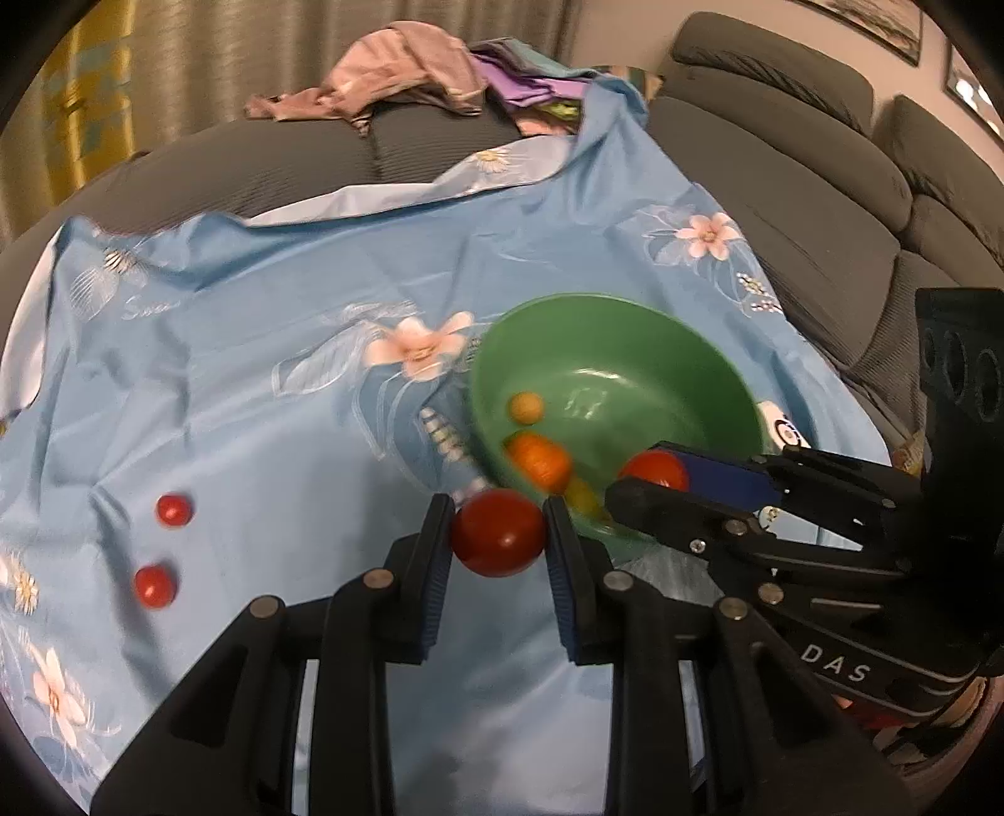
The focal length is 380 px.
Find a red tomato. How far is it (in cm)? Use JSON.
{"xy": [499, 532], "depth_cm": 10.0}
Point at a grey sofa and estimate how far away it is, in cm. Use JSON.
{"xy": [785, 182], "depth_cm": 52.2}
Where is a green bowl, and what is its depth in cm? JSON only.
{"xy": [612, 352], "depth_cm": 31.9}
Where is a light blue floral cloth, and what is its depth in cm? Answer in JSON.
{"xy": [251, 352], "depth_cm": 30.3}
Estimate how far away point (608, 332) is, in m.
0.309
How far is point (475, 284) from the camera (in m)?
0.394
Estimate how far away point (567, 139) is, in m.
0.543
